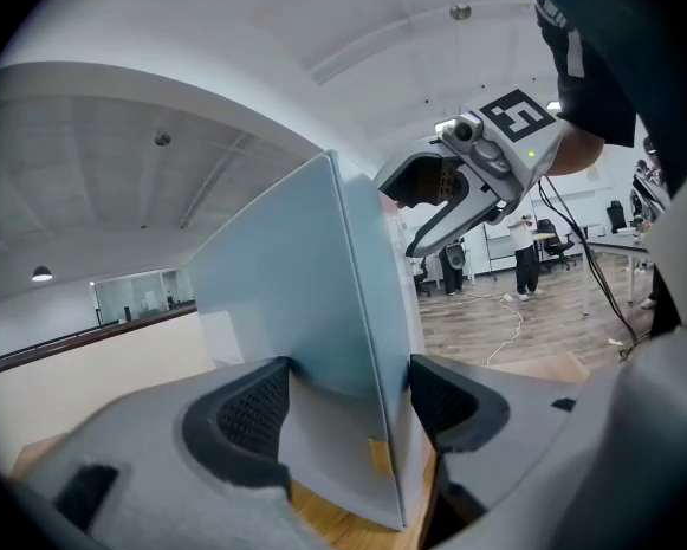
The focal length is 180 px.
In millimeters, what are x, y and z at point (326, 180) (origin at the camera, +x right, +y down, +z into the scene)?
(-7, -37, 64)

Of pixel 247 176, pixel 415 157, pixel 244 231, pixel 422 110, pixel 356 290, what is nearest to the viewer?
pixel 356 290

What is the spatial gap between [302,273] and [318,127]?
2103 mm

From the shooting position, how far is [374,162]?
292.5 centimetres

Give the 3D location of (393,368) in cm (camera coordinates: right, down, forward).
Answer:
(2.2, 4.3, 7.5)

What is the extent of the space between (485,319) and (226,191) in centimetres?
555.6

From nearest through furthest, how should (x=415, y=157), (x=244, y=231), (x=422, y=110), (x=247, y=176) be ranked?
(x=244, y=231)
(x=415, y=157)
(x=422, y=110)
(x=247, y=176)

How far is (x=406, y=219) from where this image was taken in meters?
3.914

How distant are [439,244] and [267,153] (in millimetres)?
3866

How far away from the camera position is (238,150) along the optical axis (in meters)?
2.500

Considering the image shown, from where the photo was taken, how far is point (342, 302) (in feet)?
0.219

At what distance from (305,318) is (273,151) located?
3873mm

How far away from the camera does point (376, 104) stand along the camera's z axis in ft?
7.143

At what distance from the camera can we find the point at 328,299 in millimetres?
70

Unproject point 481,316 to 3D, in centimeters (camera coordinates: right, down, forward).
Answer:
(176.5, 54.5, 191.0)

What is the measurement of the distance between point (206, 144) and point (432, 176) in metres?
3.653

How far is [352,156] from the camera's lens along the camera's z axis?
6.975 feet

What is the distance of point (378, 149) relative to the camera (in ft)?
10.756

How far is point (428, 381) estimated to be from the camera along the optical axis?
67 millimetres

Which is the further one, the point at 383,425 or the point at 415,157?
the point at 415,157

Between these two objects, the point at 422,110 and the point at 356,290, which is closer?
the point at 356,290

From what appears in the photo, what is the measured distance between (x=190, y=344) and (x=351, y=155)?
8.263 ft
